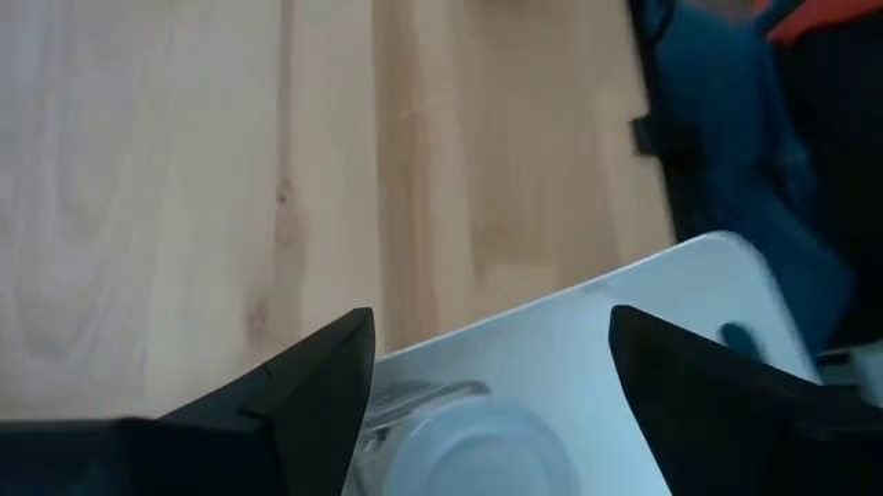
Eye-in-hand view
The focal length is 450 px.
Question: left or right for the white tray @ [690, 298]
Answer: Right.

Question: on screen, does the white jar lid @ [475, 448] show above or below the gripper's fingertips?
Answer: Below.

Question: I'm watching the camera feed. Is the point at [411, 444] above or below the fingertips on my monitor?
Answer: Below.

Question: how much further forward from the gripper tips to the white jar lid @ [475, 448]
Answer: ~6.1 centimeters.

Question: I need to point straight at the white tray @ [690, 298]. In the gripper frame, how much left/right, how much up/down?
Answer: Right 9.9 centimeters; down 3.1 centimeters.

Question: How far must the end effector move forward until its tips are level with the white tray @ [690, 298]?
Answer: ~8.3 centimeters.

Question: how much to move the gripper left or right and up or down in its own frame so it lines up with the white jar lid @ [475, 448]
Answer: Right 0.3 centimeters; down 9.5 centimeters.

